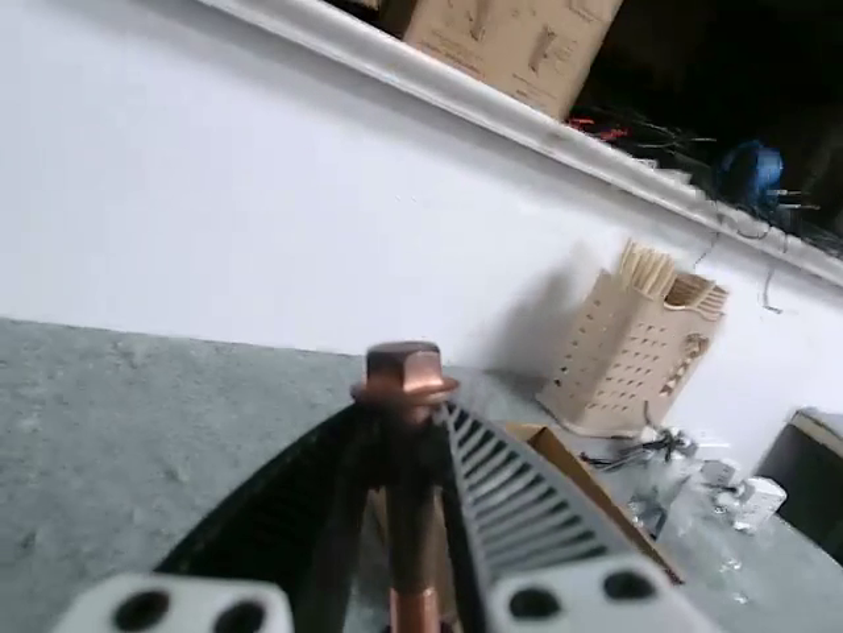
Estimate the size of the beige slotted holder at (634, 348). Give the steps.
True size ≈ 17.7 cm
Opposite edges: (583, 434), (675, 273)
Size in the image = √((675 − 583)² + (434 − 273)²) = 185 px
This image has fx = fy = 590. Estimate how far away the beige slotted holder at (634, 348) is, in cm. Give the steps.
Depth = focal length × true size ÷ size in the image = 590 × 17.7 ÷ 185 = 56.4 cm
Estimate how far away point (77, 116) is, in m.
0.362
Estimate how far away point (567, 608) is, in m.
0.071
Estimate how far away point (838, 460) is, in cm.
96.5
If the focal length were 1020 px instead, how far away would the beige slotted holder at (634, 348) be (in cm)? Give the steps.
Depth = focal length × true size ÷ size in the image = 1020 × 17.7 ÷ 185 = 97.6 cm
